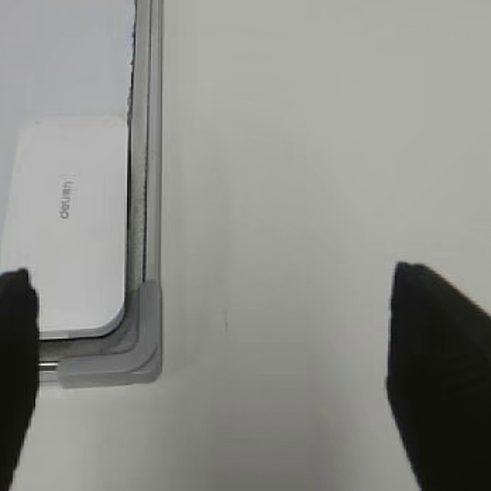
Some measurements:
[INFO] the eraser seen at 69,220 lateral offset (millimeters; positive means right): -70
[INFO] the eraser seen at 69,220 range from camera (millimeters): 359
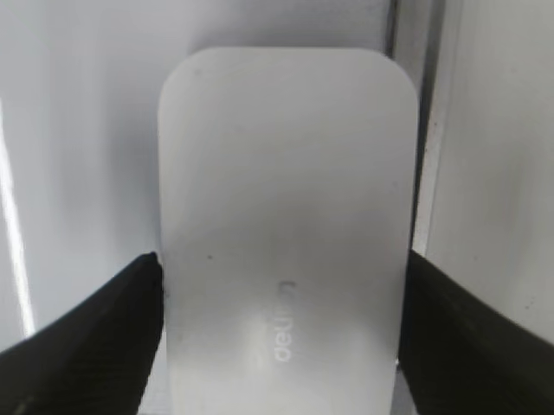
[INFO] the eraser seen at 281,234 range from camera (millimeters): 104
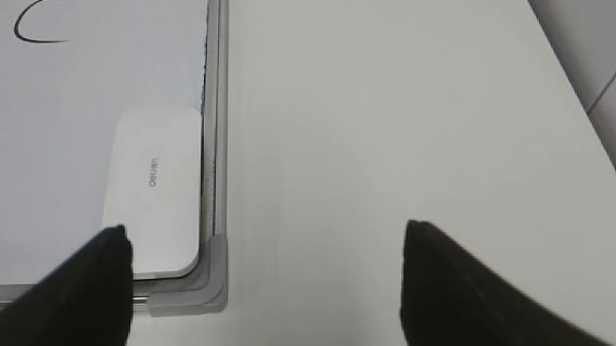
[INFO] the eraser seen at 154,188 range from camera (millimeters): 358
